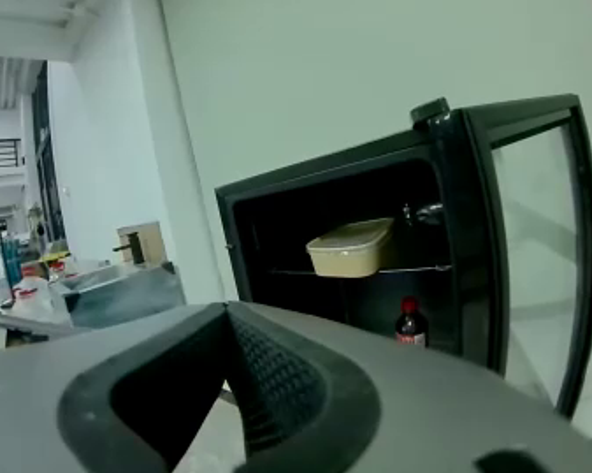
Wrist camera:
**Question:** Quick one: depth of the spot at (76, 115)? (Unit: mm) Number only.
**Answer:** 1562

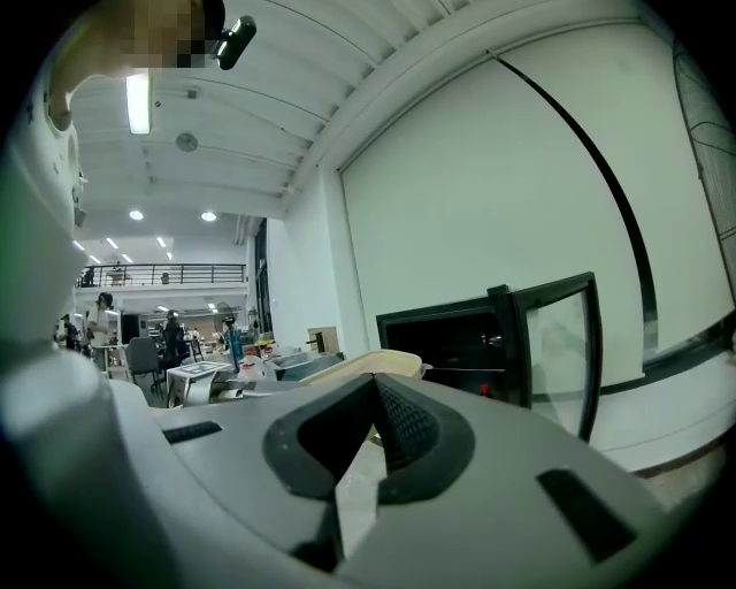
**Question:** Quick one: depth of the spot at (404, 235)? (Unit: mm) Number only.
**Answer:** 1140

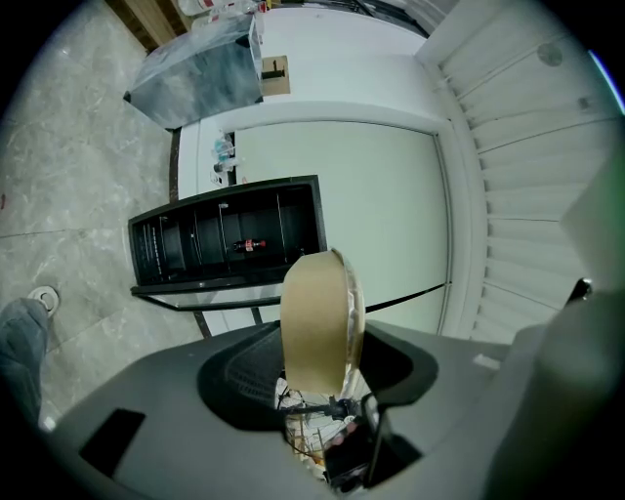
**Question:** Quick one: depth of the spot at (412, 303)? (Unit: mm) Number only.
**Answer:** 1420

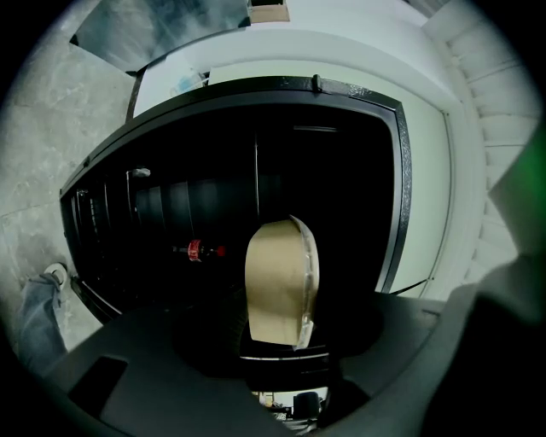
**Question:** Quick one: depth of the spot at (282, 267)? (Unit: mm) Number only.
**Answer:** 77

